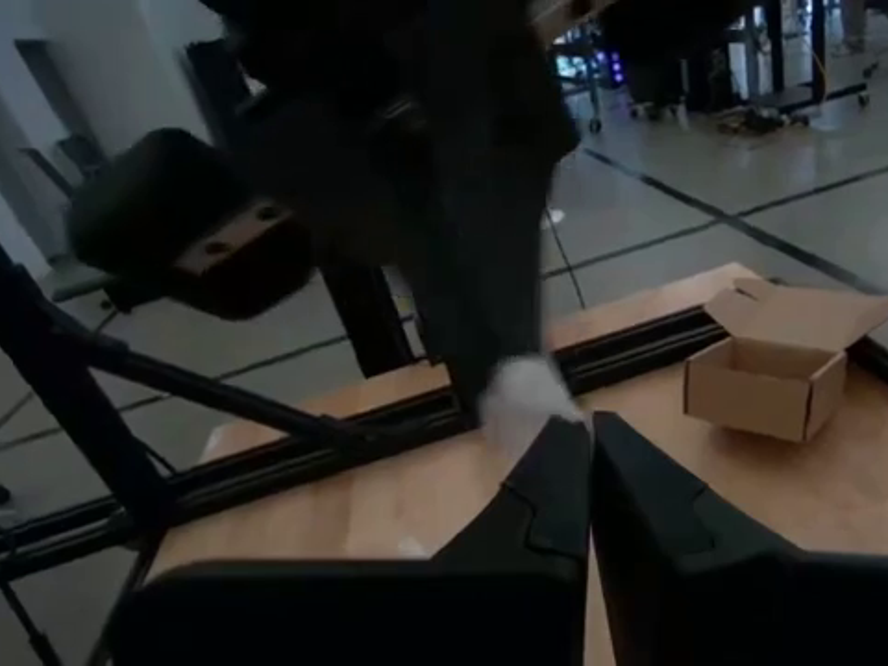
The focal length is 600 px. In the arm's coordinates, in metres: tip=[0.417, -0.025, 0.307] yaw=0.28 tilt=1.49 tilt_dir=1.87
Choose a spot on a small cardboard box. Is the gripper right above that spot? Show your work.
Small cardboard box: pixel (764, 380)
Going straight down, the gripper lands: below the image
Offset right in the image ≈ 0.132 m
Offset up in the image ≈ 0.324 m
Image right, in the arm's axes = (cos(yaw), sin(yaw)) = (cos(0.28), sin(0.28)) = (0.961, 0.276)
Image up, in the arm's axes = (-sin(yaw), cos(yaw)) = (-0.276, 0.961)
Move = offset right × image right + offset up × image up = 0.132 × (0.961, 0.276) + 0.324 × (-0.276, 0.961) = (0.037, 0.348) m
New position = tip + move = (0.417, -0.025) + (0.037, 0.348) = (0.454, 0.323) m
Distance to move = √(0.037² + 0.348²) = 0.350 m
Lined up (within 0.02 m)? 0.350 ≥ 0.02, so no
